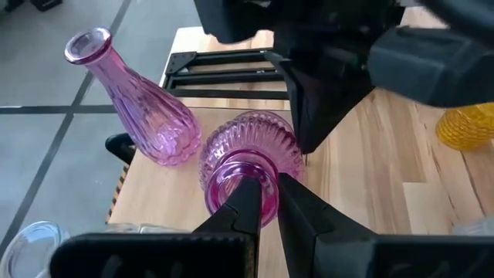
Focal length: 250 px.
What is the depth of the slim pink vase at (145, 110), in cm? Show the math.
Physical size: about 14.5 cm
Endpoints: (72, 37), (190, 155)
Size in pixels = sqrt((190 - 72)^2 + (155 - 37)^2) = 167 px
Depth = focal length * physical size / size in pixels = 250 * 14.5 / 167 = 21.7 cm
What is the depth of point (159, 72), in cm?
180.5
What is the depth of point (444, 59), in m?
0.07
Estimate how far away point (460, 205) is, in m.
0.34
